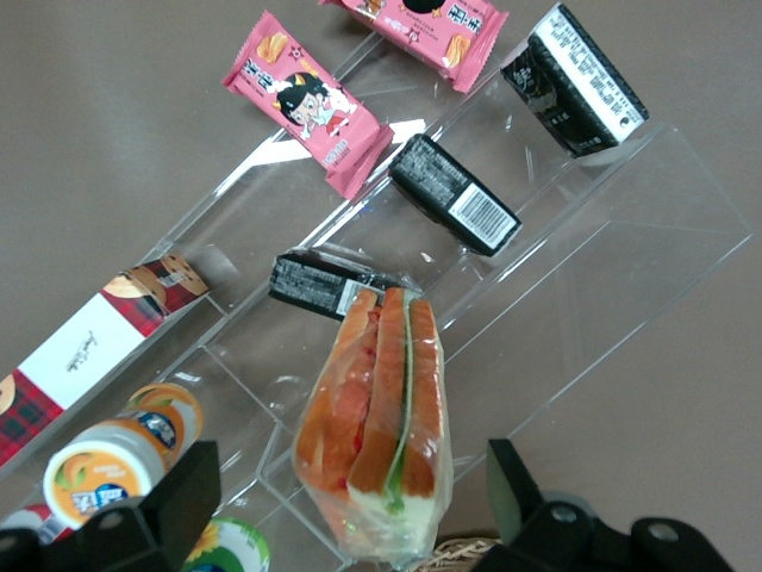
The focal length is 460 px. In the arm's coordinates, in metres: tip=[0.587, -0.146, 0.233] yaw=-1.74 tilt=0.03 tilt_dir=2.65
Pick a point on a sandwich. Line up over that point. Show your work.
Sandwich: at (378, 417)
Spot straight below the gripper: (357, 444)
Offset right in the image ≈ 0.007 m
Offset up in the image ≈ 0.006 m
Image right, in the arm's axes = (cos(yaw), sin(yaw)) = (cos(-1.74), sin(-1.74)) = (-0.168, -0.986)
Image up, in the arm's axes = (-sin(yaw), cos(yaw)) = (0.986, -0.168)
Move = offset right × image right + offset up × image up = 0.007 × (-0.168, -0.986) + 0.006 × (0.986, -0.168) = (0.005, -0.008) m
Target = tip + move = (0.587, -0.146) + (0.005, -0.008) = (0.592, -0.154) m
Distance to move = √(0.005² + (-0.008)²) = 0.009 m
Lined up to begin with (within 0.02 m)? 0.009 < 0.02, so yes
